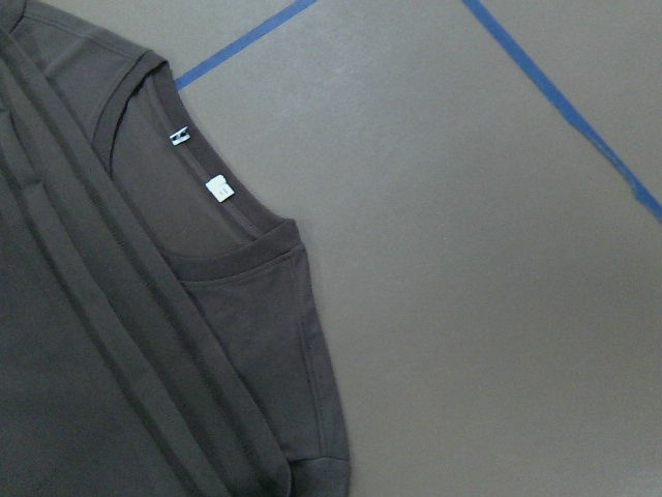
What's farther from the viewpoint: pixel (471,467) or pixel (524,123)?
pixel (524,123)
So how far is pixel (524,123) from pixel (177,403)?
approximately 0.295 m
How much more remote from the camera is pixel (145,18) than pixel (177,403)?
approximately 0.075 m
